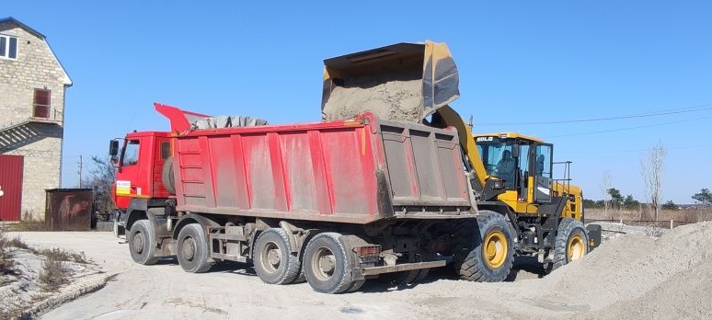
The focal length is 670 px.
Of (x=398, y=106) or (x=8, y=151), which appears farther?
(x=8, y=151)

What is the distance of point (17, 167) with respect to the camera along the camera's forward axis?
32.9 m

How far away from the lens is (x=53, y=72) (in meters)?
34.1

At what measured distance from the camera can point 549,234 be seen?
14.0 m

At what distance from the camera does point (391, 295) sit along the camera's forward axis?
9.97m

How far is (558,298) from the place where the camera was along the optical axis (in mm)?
9329

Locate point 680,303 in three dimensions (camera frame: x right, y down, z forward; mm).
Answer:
(3210, 1425, 6423)

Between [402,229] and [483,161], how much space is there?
3.89 meters

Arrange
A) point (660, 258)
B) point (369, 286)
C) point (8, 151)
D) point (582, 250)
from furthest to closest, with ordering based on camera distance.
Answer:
point (8, 151) > point (582, 250) > point (369, 286) > point (660, 258)

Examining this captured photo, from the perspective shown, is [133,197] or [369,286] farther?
[133,197]

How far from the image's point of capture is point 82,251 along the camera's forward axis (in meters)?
16.9

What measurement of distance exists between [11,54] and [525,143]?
28412 millimetres

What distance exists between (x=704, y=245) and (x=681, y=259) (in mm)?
383

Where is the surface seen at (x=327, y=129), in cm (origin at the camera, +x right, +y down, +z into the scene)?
(-44, -47, 1023)

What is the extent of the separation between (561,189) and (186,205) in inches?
324

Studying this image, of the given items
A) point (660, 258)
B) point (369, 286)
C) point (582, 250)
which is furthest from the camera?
point (582, 250)

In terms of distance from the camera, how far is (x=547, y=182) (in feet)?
46.9

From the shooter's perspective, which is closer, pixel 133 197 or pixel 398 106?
pixel 398 106

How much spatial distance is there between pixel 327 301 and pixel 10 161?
28.3 meters

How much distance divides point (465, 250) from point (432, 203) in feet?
5.39

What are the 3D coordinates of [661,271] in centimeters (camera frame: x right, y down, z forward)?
(394, 144, 838)

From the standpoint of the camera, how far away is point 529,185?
44.8ft

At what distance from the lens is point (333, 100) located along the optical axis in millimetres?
12236
